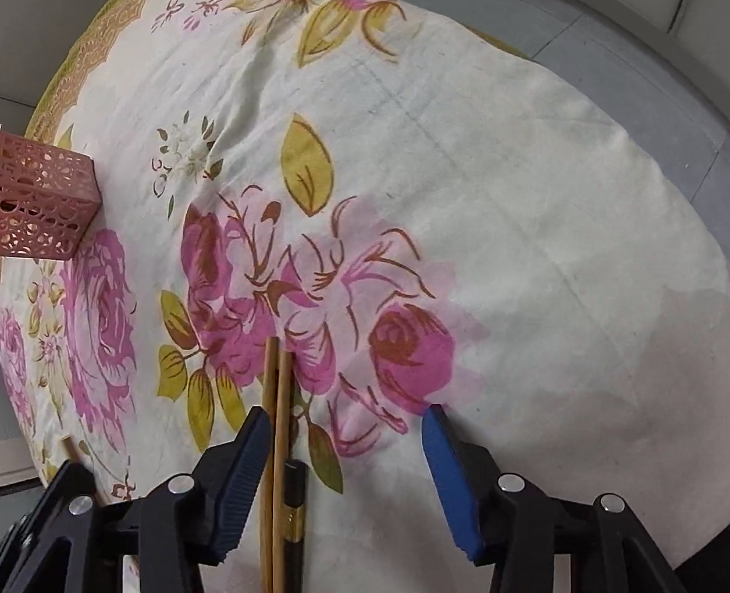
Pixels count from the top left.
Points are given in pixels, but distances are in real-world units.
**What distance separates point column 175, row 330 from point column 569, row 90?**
It's about 214 mm.

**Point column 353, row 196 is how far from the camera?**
Its depth is about 135 mm.

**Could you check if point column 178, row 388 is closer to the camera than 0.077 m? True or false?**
False.

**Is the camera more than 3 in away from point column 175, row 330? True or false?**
True.

